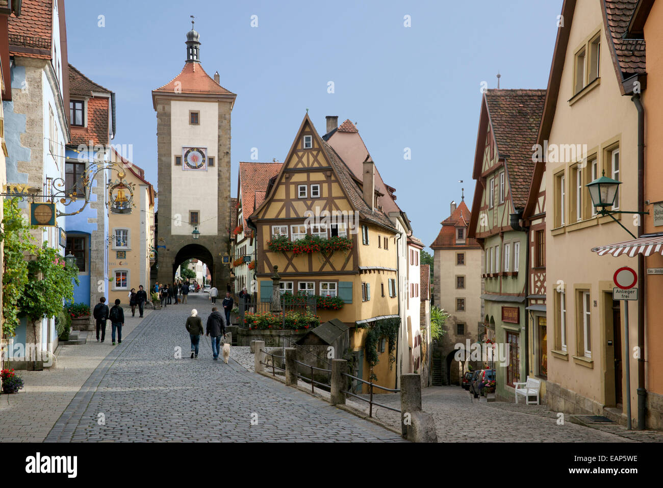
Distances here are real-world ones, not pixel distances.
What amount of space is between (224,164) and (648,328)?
47.8 meters

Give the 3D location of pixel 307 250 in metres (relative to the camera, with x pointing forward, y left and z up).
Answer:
(29.58, 1.01, -0.25)

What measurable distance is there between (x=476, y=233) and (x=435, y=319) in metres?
27.3

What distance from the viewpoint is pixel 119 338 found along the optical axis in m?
24.7

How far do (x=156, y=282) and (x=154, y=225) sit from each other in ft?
47.8

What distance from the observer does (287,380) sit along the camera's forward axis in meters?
15.0

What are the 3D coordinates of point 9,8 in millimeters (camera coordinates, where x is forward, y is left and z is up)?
(14266, 6455, 4713)

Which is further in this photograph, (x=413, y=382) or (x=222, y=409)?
(x=222, y=409)

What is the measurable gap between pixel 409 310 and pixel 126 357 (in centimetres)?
2505

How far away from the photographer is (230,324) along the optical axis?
30.4 metres

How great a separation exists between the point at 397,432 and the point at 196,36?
56.7 m

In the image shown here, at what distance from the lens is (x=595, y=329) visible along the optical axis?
1359cm

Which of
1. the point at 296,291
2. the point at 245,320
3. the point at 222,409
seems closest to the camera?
the point at 222,409

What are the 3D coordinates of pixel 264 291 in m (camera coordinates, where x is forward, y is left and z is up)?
(30.09, 2.84, -2.01)

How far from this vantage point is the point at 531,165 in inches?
868

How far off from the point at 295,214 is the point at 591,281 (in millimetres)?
17764

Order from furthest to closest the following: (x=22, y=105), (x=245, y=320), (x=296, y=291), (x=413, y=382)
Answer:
1. (x=296, y=291)
2. (x=245, y=320)
3. (x=22, y=105)
4. (x=413, y=382)

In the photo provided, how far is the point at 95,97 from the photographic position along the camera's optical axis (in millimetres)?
31375

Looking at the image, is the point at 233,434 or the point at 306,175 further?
the point at 306,175

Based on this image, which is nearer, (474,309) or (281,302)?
(281,302)

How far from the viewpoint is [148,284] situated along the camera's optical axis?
52.4 metres

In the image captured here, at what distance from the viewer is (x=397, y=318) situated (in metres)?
36.3

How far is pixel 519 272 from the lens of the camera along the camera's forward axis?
21375 millimetres
